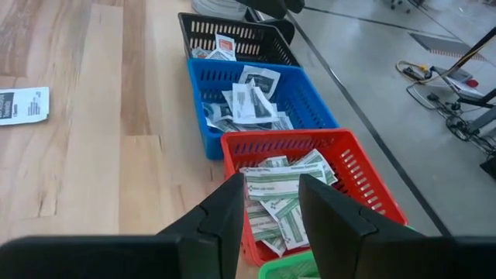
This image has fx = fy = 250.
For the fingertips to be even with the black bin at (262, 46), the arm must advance 346 millimeters.
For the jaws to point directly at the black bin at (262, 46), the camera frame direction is up.
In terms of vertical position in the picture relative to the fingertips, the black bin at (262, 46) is further up.
